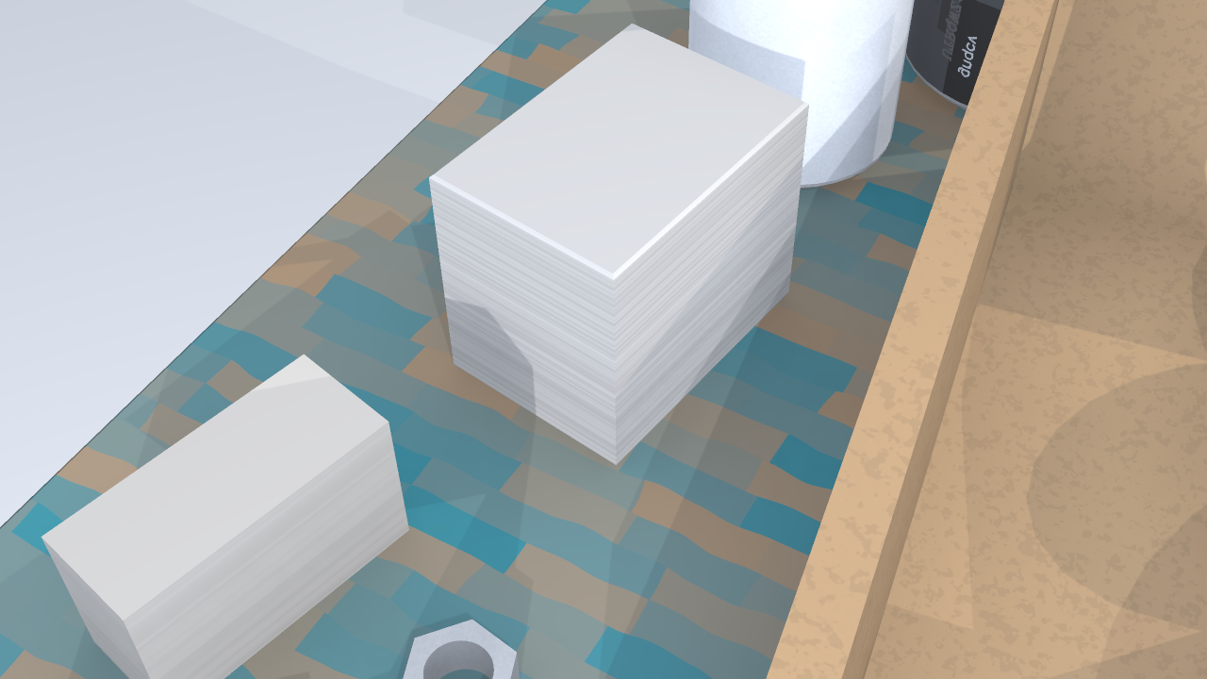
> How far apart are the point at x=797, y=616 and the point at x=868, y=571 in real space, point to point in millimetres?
13
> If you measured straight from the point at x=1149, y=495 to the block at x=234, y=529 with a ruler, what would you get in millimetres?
181
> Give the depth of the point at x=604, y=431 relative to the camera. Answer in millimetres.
307
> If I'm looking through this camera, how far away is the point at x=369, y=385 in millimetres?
330
